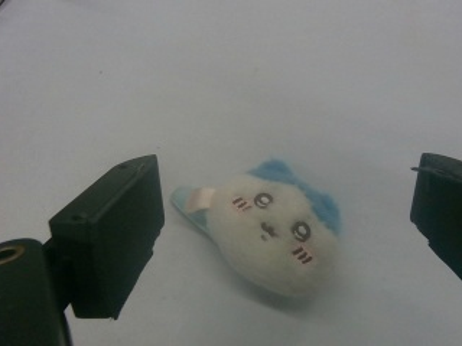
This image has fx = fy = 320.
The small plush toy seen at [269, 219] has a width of 0.059 m.
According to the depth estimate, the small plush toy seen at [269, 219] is 0.134 m from the camera.
